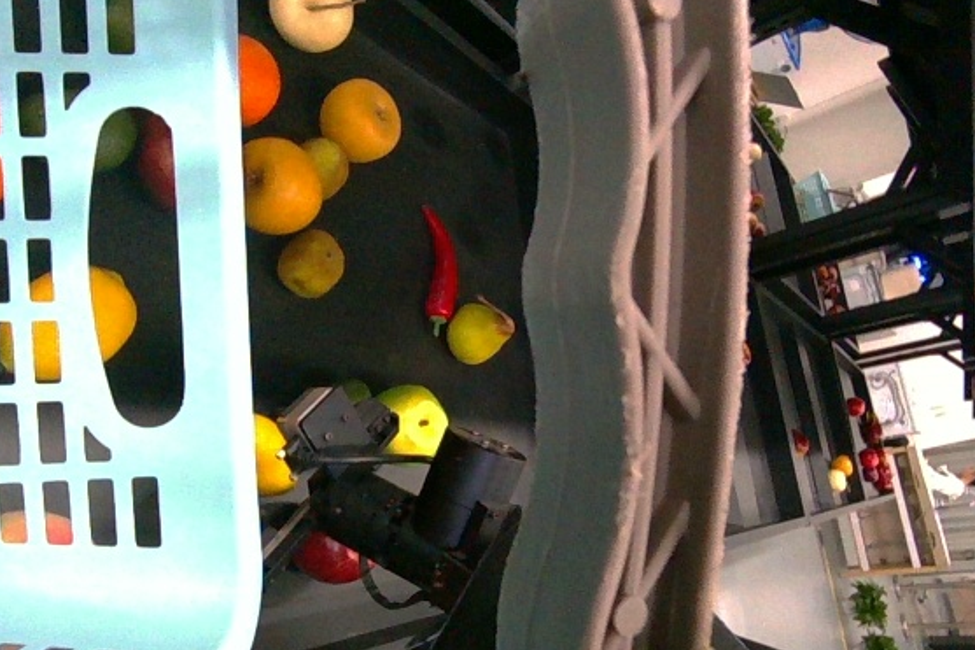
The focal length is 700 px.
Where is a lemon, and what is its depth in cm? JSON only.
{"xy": [312, 261], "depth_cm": 61.9}
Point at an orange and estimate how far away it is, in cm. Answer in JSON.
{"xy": [280, 176], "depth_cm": 57.4}
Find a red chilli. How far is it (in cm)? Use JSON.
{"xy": [443, 281], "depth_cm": 80.1}
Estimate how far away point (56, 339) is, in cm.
25.4
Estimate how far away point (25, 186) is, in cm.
24.8
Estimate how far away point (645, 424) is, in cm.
6.6
